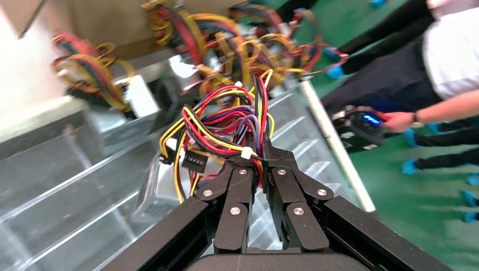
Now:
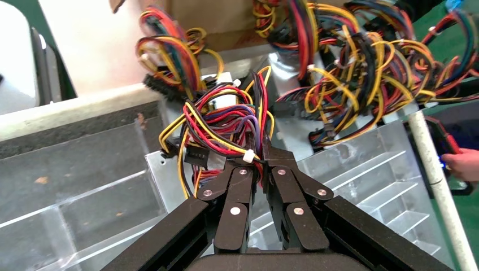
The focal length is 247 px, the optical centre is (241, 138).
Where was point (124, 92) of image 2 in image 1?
[48, 108]
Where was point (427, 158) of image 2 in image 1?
[319, 119]
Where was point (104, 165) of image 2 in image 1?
[42, 177]
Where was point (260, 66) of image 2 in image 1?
[168, 69]
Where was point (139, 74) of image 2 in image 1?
[58, 88]
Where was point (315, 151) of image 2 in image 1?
hidden
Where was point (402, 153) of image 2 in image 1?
[302, 119]
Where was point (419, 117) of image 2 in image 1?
[308, 88]
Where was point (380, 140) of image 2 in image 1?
[285, 112]
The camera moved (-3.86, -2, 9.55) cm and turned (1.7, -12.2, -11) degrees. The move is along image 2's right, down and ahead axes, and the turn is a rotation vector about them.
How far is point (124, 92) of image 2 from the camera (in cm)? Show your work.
Match in image 1: (48, 108)
Lens distortion: small
Without the rotation = (48, 108) rotated by (-1.7, 12.2, 11) degrees = (129, 92)
Disparity in x = 129 - 124 = 5 px, too small to triangulate
Depth ~ 32.3 cm
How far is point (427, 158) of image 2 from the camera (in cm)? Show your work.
Match in image 1: (319, 119)
Lens distortion: small
Without the rotation = (319, 119) rotated by (-1.7, 12.2, 11) degrees = (383, 147)
Disparity in x = 383 - 427 = -44 px
Pixels from centre = 383 - 241 = 142 px
Depth = (focal length * move right - pixels from centre * move ahead) / disparity = (247 * (-3.86) - 142 * 9.55) / (-44) = (-953.42 - 1356.1) / (-44) = -2309.52 / (-44) = 52.5 cm
